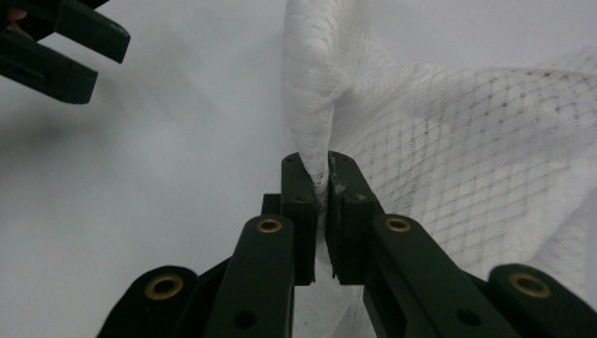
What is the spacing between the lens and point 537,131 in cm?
15.9

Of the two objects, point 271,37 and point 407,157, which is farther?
point 271,37

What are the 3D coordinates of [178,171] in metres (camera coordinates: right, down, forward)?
(-0.079, 0.002, 0.202)

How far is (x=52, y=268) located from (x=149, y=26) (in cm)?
23.2

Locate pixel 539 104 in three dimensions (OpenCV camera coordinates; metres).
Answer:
(0.129, -0.034, 0.162)

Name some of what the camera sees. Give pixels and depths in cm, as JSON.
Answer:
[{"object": "cloth", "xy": [435, 141], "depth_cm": 17.2}, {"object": "fabric", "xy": [321, 165], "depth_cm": 10.2}]

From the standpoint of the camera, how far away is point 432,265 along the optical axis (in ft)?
0.204

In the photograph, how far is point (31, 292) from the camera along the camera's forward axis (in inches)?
7.12

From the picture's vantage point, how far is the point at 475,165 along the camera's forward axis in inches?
6.41

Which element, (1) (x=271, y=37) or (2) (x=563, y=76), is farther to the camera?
(1) (x=271, y=37)

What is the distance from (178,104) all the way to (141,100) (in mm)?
36

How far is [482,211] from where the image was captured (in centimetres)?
14.7

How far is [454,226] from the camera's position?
0.148 m

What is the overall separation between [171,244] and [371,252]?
137mm

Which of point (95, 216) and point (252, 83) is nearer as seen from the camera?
point (95, 216)

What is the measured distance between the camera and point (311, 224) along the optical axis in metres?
0.081

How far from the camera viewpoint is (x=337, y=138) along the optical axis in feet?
0.611

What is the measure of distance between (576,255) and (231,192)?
0.172 m
